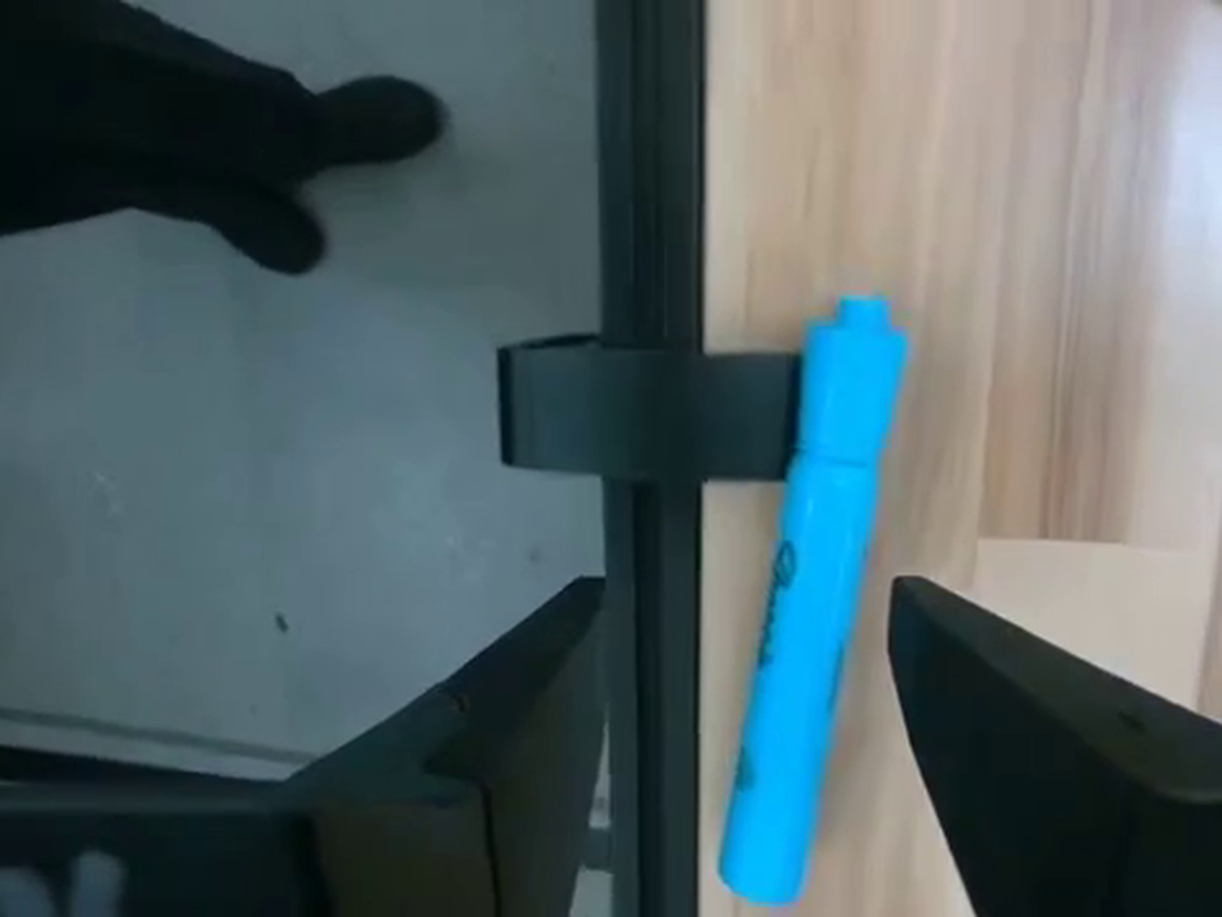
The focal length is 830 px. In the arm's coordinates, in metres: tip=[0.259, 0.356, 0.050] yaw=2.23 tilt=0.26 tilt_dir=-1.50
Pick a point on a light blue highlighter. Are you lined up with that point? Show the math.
Light blue highlighter: at (810, 602)
Spot straight below the gripper: (777, 515)
Error right in the picture ≈ 0.007 m
Error up in the picture ≈ -0.016 m
Picture right, in the arm's axes = (cos(yaw), sin(yaw)) = (cos(2.23), sin(2.23)) = (-0.612, 0.790)
Picture up, in the arm's axes = (-sin(yaw), cos(yaw)) = (-0.790, -0.612)
Move = error right * picture right + error up * picture up = 0.007 * (-0.612, 0.790) + (-0.016) * (-0.790, -0.612) = (0.008, 0.015) m
Target = tip + move = (0.259, 0.356) + (0.008, 0.015) = (0.267, 0.371) m
Distance to move = sqrt(0.008^2 + 0.015^2) = 0.017 m
Lined up (within 0.02 m)? 0.017 < 0.02, so yes
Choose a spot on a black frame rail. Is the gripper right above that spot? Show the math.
Black frame rail: at (647, 255)
Spot straight below the gripper: (777, 515)
Error right in the picture ≈ -0.027 m
Error up in the picture ≈ 0.047 m
Picture right, in the arm's axes = (cos(yaw), sin(yaw)) = (cos(2.23), sin(2.23)) = (-0.612, 0.790)
Picture up, in the arm's axes = (-sin(yaw), cos(yaw)) = (-0.790, -0.612)
Move = error right * picture right + error up * picture up = -0.027 * (-0.612, 0.790) + 0.047 * (-0.790, -0.612) = (-0.021, -0.050) m
Target = tip + move = (0.259, 0.356) + (-0.021, -0.050) = (0.238, 0.306) m
Distance to move = sqrt((-0.021)^2 + (-0.050)^2) = 0.054 m
Lined up (within 0.02 m)? 0.054 >= 0.02, so no
